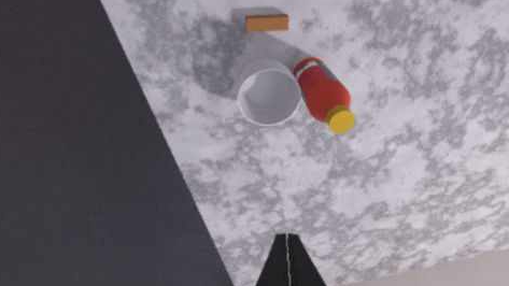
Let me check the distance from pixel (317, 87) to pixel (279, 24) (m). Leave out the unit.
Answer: 0.10
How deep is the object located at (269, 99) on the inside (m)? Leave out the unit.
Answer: 0.05
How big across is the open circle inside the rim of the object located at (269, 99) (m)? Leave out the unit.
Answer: 0.08
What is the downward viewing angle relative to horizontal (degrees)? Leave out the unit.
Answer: 53
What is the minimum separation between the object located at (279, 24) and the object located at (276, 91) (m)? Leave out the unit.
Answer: 0.04
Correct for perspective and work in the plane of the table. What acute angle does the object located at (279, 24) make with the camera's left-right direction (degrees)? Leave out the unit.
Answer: 3
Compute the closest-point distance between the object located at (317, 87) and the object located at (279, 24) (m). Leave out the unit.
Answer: 0.06
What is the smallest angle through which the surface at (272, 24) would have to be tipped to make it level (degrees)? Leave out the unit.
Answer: 0
